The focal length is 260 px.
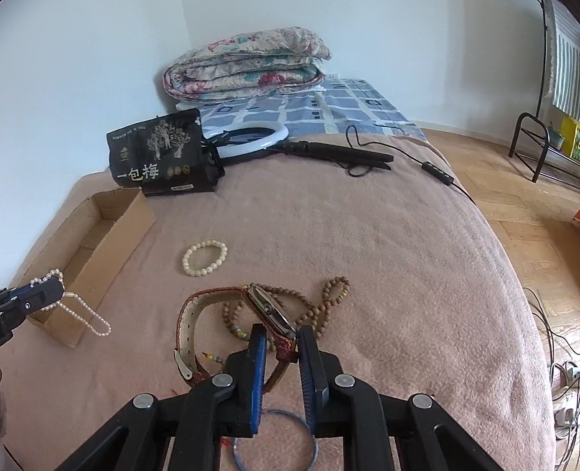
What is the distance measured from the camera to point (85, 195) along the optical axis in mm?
526

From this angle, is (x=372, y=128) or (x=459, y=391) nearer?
(x=459, y=391)

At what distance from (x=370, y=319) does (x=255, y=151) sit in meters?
0.389

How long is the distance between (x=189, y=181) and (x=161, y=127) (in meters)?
0.115

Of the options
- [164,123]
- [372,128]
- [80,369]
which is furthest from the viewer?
[372,128]

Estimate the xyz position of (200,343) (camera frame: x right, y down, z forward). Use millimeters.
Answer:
(-90, 107, 231)

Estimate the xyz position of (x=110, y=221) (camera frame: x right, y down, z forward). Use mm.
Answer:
(-340, -36, 405)

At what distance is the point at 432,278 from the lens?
0.263 m

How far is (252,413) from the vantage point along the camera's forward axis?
0.198ft

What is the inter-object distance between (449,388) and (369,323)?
0.107 metres

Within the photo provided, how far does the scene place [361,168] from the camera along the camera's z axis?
0.453 meters

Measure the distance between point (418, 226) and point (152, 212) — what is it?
40.8 centimetres

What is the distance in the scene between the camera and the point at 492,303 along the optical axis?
0.742 feet

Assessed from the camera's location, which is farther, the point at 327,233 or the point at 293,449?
the point at 327,233

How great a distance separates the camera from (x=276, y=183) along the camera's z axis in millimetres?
432

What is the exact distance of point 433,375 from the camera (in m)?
0.184

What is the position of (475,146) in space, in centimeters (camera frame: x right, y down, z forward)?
(123.8, -63.3, 132.2)

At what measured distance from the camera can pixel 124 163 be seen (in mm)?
424

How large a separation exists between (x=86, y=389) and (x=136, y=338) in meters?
0.098

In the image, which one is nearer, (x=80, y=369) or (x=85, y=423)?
(x=85, y=423)

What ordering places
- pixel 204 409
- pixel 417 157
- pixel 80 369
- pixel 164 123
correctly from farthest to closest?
pixel 417 157, pixel 164 123, pixel 80 369, pixel 204 409

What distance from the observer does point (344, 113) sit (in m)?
0.756

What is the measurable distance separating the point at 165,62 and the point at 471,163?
5.590 feet
